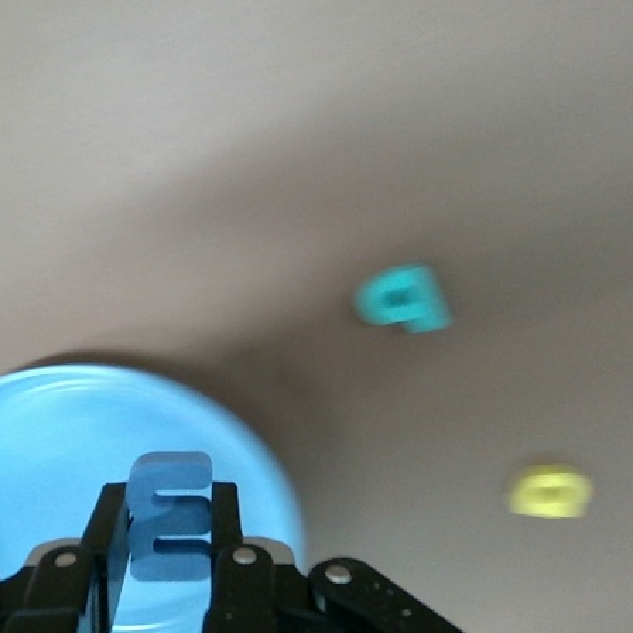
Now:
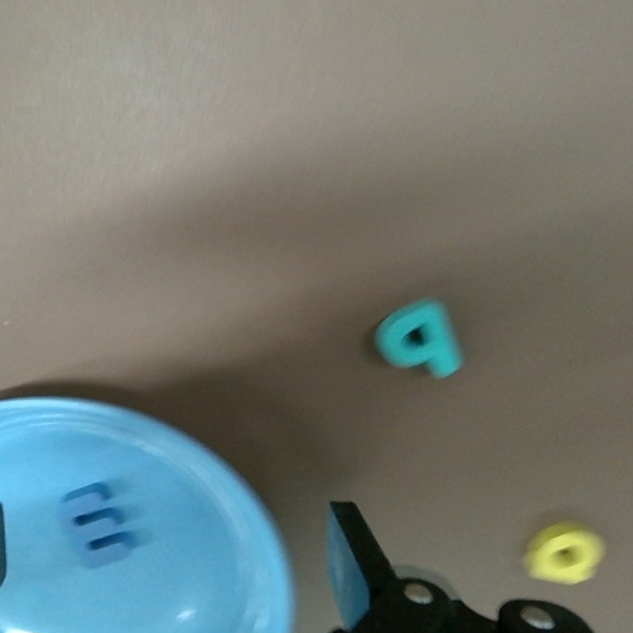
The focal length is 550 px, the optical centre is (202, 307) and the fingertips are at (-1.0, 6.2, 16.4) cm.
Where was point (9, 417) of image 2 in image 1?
[43, 382]
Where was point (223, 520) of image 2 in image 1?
[241, 471]
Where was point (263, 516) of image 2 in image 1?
[276, 466]
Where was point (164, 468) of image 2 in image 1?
[184, 425]
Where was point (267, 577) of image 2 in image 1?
[283, 520]
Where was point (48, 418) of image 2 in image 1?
[79, 383]
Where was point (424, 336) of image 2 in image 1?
[405, 297]
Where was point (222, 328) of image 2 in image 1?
[229, 297]
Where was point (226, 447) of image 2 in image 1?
[238, 403]
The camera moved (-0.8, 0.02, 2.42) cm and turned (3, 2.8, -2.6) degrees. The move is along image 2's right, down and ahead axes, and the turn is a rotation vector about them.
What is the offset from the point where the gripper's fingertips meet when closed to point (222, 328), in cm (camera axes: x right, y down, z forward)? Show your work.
In image 1: (229, 297)
Lens distortion: small
Corrected for the turn = (229, 297) rotated by (-3, -2.8, 2.6) degrees = (202, 326)
Parallax in x = 202 − 222 = -20 px
Pixels from centre = 202 − 202 = 0 px
Depth = (focal length × move right − pixels from centre × move ahead) ÷ parallax = (550 × (-0.8) − 0 × 2.42) ÷ (-20) = (-440 − 0) ÷ (-20) = -440 ÷ (-20) = 22.0 cm
Right of the camera = (x − centre x) × depth ÷ focal length = (222 − 202) × 22.0 ÷ 550 = 0.8 cm
Down from the camera = (y − centre y) × depth ÷ focal length = (328 − 307) × 22.0 ÷ 550 = 0.8 cm
Offset = (right, down, depth) − fingertips = (0.8, 0.8, 22.0) − (-1.0, 6.2, 16.4) = (1.8, -5.4, 5.6) cm
If I closed now, would that point be between the fingertips? no
